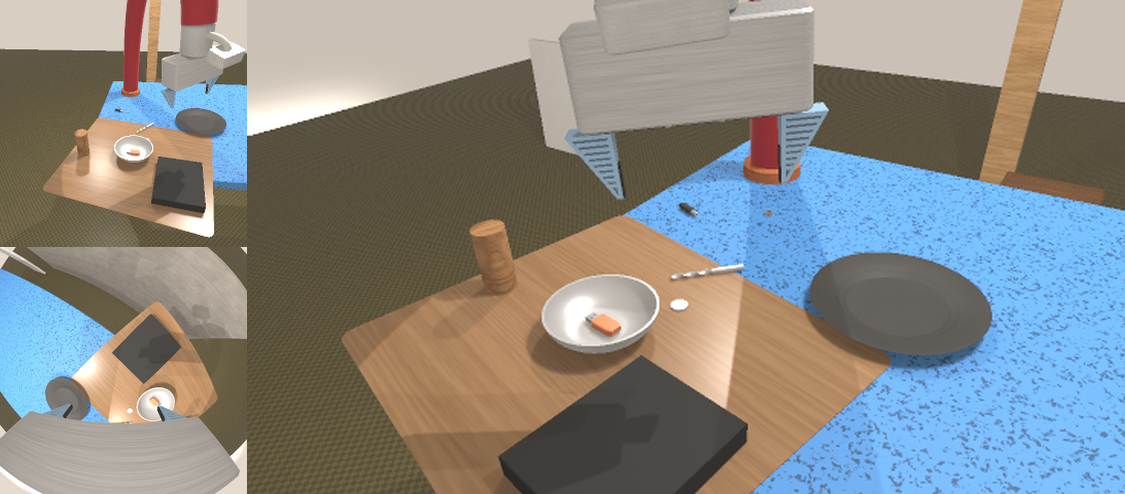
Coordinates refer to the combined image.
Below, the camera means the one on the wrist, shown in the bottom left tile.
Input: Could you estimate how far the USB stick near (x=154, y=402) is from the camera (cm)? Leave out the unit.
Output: 33.6
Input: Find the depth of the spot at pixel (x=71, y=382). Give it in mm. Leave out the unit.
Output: 335
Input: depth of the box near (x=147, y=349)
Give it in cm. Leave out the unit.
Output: 29.2
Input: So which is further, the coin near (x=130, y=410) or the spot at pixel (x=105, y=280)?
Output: spot at pixel (x=105, y=280)
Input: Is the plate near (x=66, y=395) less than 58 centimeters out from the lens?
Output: Yes.
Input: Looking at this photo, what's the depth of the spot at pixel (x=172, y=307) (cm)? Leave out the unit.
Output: 56.1
